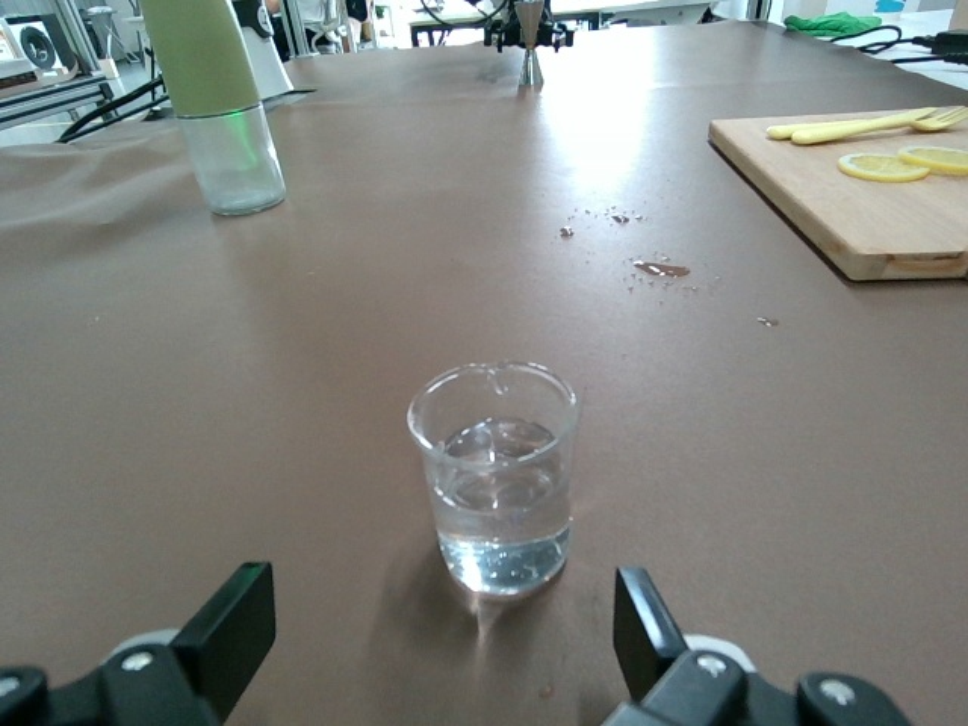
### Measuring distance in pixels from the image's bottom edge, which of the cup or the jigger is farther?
the jigger

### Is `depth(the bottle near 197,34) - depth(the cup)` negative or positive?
positive

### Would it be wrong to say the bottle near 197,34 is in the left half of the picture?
no

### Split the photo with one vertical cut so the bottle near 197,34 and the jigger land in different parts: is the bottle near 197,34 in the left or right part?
left

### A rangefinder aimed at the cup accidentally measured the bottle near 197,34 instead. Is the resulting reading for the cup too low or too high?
too high

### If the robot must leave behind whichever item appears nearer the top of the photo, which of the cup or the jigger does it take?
the cup

